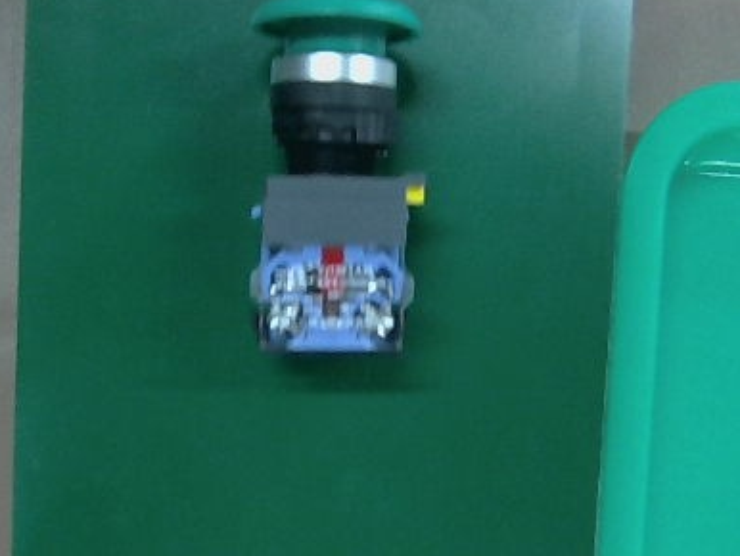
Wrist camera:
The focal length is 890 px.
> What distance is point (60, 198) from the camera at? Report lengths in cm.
around 21.0cm
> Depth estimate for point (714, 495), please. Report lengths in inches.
around 11.8in
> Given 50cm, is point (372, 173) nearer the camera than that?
yes
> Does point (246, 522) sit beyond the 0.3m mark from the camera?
no
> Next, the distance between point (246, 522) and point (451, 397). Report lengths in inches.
around 2.4in
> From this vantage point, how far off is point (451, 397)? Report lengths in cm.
around 22.2cm
